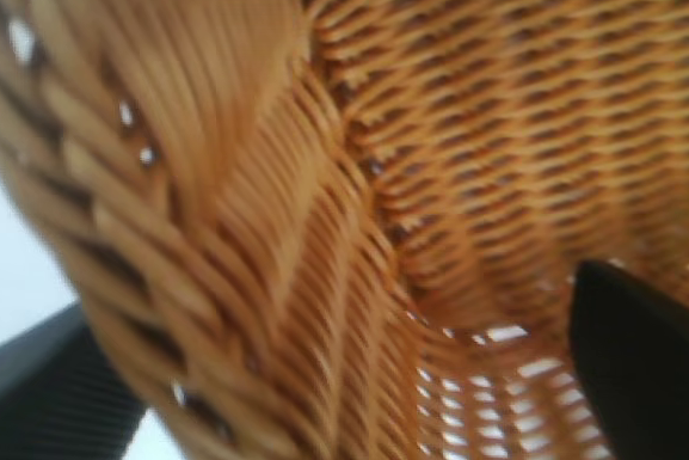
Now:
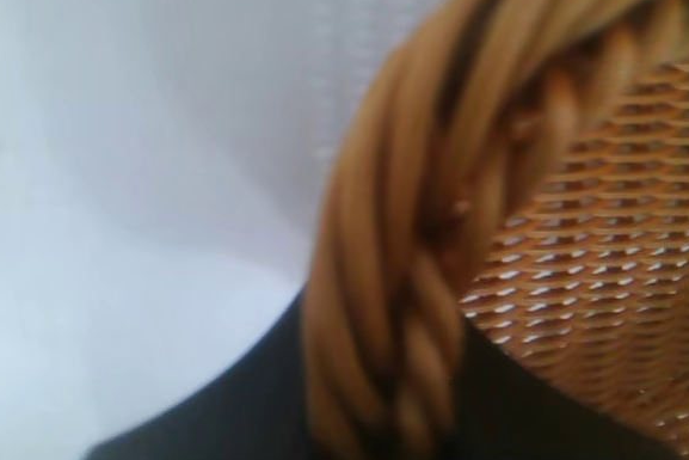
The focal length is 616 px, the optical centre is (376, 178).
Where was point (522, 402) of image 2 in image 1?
on the gripper
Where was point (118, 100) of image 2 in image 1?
out of view
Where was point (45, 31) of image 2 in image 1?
out of view
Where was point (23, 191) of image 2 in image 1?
out of view
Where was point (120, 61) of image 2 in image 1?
out of view
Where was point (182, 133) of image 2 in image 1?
out of view
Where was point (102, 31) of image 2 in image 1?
out of view
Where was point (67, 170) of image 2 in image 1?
out of view
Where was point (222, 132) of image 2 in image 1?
out of view
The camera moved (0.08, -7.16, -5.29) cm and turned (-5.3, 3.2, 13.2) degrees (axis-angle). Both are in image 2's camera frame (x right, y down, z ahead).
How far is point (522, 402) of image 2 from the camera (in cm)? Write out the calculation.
Same point in image 1: it moves with the camera, so can't triangulate
Estimated depth ≈ 7.0 cm
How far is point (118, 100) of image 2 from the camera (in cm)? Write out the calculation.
Same point in image 1: out of view, so can't triangulate
Estimated depth ≈ 17.3 cm
